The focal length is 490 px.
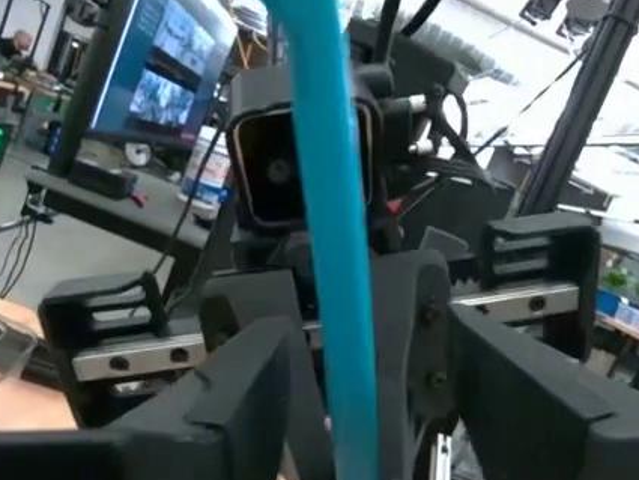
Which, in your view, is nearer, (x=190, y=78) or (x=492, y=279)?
(x=492, y=279)

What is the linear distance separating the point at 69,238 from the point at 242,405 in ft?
12.879

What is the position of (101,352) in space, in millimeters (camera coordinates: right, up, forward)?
(-72, -37, 160)

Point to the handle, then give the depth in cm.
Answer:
[337,232], 7.3 cm

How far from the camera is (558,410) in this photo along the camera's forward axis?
0.064m

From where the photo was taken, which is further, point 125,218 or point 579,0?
point 579,0

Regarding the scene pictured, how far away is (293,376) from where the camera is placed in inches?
4.78

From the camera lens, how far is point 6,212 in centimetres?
373.7

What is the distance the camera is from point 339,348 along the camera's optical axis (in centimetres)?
7.9

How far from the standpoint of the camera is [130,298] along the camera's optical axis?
158 mm

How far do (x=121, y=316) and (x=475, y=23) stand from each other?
15.729 feet

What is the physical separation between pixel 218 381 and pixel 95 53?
3.365 feet

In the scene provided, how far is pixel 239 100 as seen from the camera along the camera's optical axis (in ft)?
0.523

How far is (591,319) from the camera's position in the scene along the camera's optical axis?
6.61 inches

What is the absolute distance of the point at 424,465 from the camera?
662 mm

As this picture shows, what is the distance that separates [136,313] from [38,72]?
19.240ft

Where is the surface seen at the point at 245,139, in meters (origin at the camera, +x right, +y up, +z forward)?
(-0.024, 0.033, 0.158)

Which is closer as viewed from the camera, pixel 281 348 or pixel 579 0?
pixel 281 348
